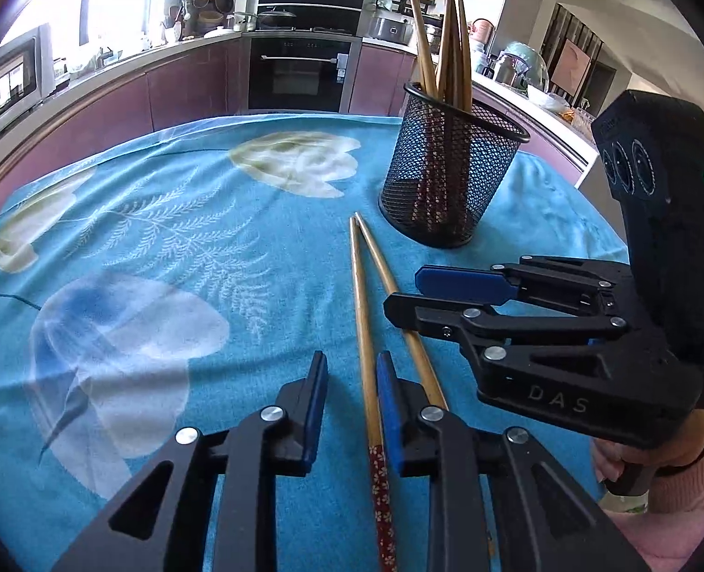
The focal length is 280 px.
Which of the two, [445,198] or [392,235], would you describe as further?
[392,235]

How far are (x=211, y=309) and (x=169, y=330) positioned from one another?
0.026 meters

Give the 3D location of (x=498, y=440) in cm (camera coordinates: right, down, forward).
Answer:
(4.4, 4.6, 6.8)

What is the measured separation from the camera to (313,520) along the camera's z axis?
8.4cm

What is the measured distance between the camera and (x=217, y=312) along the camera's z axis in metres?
0.136

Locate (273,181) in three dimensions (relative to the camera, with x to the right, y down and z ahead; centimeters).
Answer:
(-6.3, -8.4, 21.2)

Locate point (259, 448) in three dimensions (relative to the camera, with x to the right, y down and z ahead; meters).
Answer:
(-0.024, 0.042, 0.063)

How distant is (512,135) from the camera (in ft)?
0.410

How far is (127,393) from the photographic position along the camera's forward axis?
96 millimetres

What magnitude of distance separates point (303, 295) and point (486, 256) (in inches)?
5.61

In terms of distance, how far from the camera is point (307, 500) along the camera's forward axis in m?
0.089

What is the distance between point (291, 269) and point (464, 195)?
117 mm

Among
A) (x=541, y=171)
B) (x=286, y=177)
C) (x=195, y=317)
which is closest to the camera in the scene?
(x=195, y=317)

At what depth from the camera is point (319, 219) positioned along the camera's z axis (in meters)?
0.193

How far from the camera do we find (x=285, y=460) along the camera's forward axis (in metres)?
0.065

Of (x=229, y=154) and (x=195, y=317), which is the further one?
(x=229, y=154)

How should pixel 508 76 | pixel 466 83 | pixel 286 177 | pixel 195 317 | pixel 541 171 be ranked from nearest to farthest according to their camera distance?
1. pixel 195 317
2. pixel 466 83
3. pixel 286 177
4. pixel 541 171
5. pixel 508 76

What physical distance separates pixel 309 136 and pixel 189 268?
0.659 feet

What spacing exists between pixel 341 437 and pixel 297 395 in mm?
35

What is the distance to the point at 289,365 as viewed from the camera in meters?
0.127

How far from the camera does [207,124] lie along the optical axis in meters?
0.251

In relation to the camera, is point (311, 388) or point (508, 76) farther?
point (508, 76)
